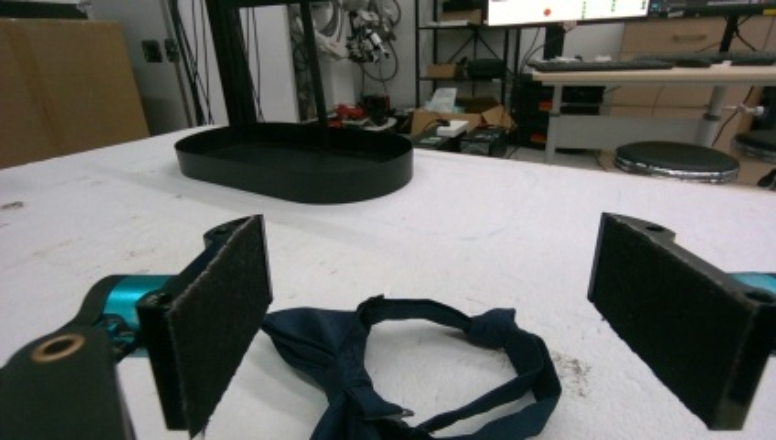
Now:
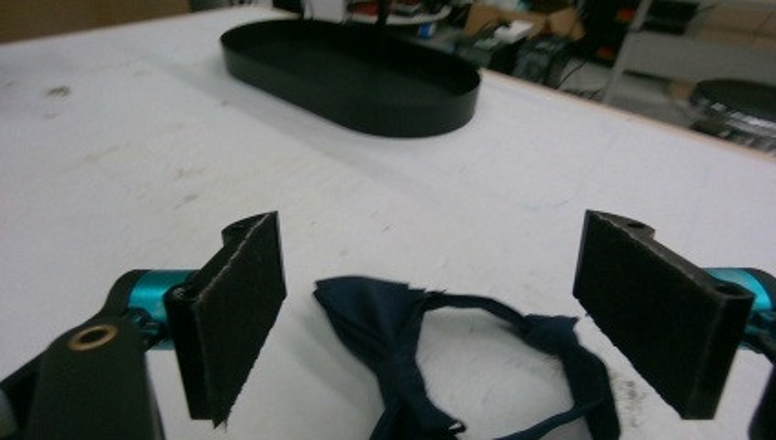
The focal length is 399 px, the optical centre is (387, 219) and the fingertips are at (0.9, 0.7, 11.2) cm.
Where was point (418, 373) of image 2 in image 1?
[363, 371]
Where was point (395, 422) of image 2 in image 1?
[338, 415]
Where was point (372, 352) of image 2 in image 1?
[317, 364]
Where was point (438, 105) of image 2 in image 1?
[378, 167]
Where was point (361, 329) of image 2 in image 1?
[305, 343]
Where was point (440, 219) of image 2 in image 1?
[384, 257]
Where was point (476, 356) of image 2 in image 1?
[426, 362]
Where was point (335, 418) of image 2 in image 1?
[283, 434]
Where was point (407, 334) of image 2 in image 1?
[351, 340]
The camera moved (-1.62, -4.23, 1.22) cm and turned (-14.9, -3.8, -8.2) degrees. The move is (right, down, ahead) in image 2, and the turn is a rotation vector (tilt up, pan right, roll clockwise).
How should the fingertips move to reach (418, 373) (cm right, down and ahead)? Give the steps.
Same point in image 1: (363, 371)
Lens distortion: small
Corrected for the turn = (363, 371) rotated by (14.9, 3.8, 8.2) degrees = (377, 258)
Disparity in y = 258 - 373 = -115 px
Pixels from centre = 258 - 219 = 39 px
Depth = (focal length * move down - pixels from centre * move ahead) / disparity = (399 * (-4.23) - 39 * 1.22) / (-115) = (-1687.77 - 47.58) / (-115) = -1735.35 / (-115) = 15.1 cm
Right of the camera = (x - centre x) * depth / focal length = (418 - 387) * 15.1 / 399 = 1.2 cm
Down from the camera = (y - centre y) * depth / focal length = (373 - 219) * 15.1 / 399 = 5.8 cm
Offset = (right, down, depth) - fingertips = (1.2, 5.8, 15.1) - (0.9, 0.7, 11.2) = (0.3, 5.1, 3.9) cm
If I closed now, would that point be between the fingertips? no
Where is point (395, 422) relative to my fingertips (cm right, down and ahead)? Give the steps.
Same point in image 1: (338, 415)
Lens distortion: small
Corrected for the turn = (338, 415) rotated by (14.9, 3.8, 8.2) degrees = (350, 292)
Disparity in y = 292 - 422 = -130 px
Pixels from centre = 292 - 219 = 73 px
Depth = (focal length * move down - pixels from centre * move ahead) / disparity = (399 * (-4.23) - 73 * 1.22) / (-130) = (-1687.77 - 89.06) / (-130) = -1776.83 / (-130) = 13.7 cm
Right of the camera = (x - centre x) * depth / focal length = (395 - 387) * 13.7 / 399 = 0.3 cm
Down from the camera = (y - centre y) * depth / focal length = (422 - 219) * 13.7 / 399 = 7.0 cm
Offset = (right, down, depth) - fingertips = (0.3, 7.0, 13.7) - (0.9, 0.7, 11.2) = (-0.6, 6.3, 2.5) cm
If I closed now, would that point be between the fingertips? no
